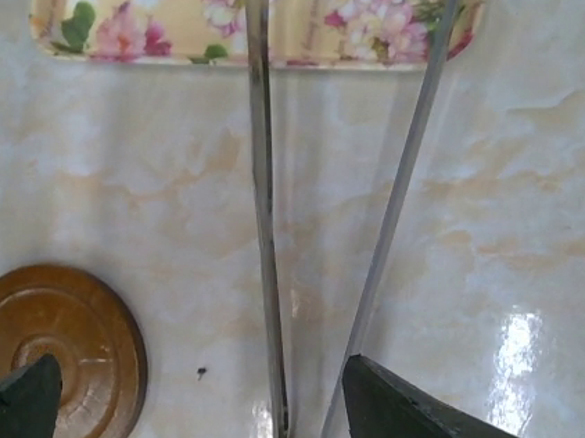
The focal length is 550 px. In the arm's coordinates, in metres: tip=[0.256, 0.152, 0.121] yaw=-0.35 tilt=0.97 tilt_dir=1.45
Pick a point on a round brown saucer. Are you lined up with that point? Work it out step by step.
Round brown saucer: at (45, 309)
Going straight down, the gripper lands at: (276, 351)
Gap right in the picture ≈ -0.119 m
Gap up in the picture ≈ 0.019 m
Picture right, in the arm's axes = (cos(yaw), sin(yaw)) = (cos(-0.35), sin(-0.35)) = (0.939, -0.343)
Picture up, in the arm's axes = (-sin(yaw), cos(yaw)) = (0.343, 0.939)
Move = gap right * picture right + gap up * picture up = -0.119 * (0.939, -0.343) + 0.019 * (0.343, 0.939) = (-0.105, 0.059) m
New position = tip + move = (0.256, 0.152) + (-0.105, 0.059) = (0.151, 0.211) m
Distance to move = sqrt((-0.105)^2 + 0.059^2) = 0.120 m
Lined up (within 0.02 m)? 0.120 >= 0.02, so no
